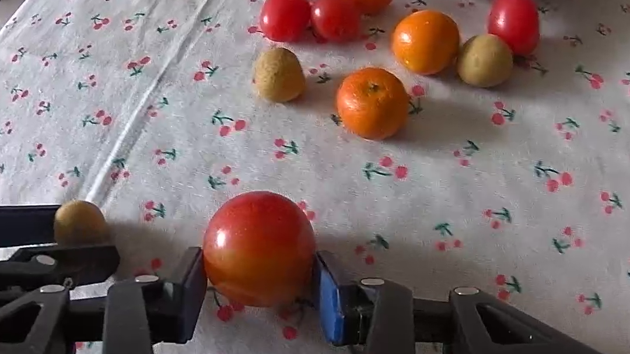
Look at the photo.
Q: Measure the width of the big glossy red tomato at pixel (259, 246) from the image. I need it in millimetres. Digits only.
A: 35
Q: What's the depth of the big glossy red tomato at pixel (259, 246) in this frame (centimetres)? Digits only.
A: 12.7
